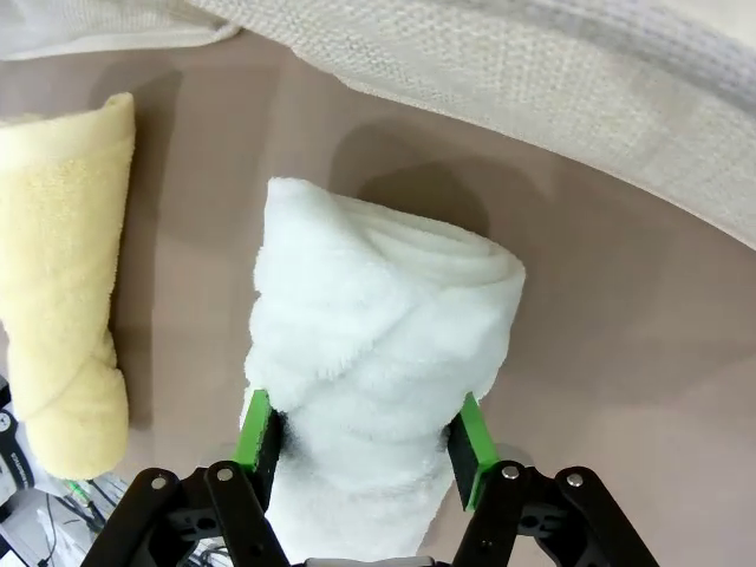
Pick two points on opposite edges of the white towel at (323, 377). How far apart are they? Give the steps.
Actual span ≈ 6.8 cm
Edges: (247, 359), (457, 410)
Span in pixels = √((457 - 247)² + (410 - 359)²) = 216 px
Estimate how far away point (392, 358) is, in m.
0.112
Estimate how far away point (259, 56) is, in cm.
15.7
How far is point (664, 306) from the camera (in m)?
0.142
